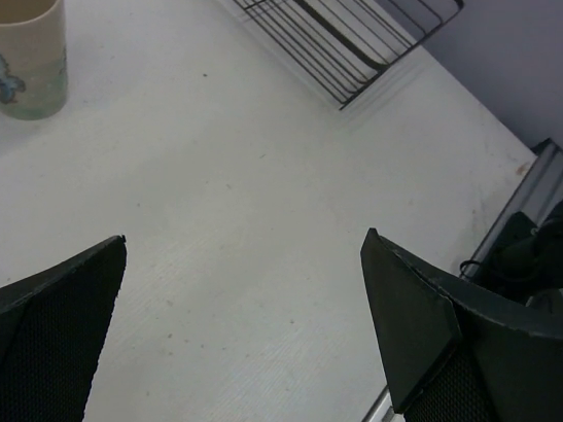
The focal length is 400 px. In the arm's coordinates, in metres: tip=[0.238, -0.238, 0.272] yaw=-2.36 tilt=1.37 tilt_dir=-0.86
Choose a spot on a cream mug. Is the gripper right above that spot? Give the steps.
Cream mug: pixel (6, 31)
Going straight down, the gripper lands at: (166, 356)
Gap right in the picture: about -0.161 m
Gap up in the picture: about 0.210 m
Picture right, in the arm's axes = (cos(yaw), sin(yaw)) = (cos(-2.36), sin(-2.36)) = (-0.710, -0.704)
Picture up, in the arm's axes = (-sin(yaw), cos(yaw)) = (0.704, -0.710)
Move = gap right * picture right + gap up * picture up = -0.161 * (-0.710, -0.704) + 0.210 * (0.704, -0.710) = (0.262, -0.036) m
New position = tip + move = (0.238, -0.238) + (0.262, -0.036) = (0.500, -0.274) m
Distance to move = sqrt(0.262^2 + (-0.036)^2) = 0.264 m
Lined up (within 0.02 m)? 0.264 >= 0.02, so no
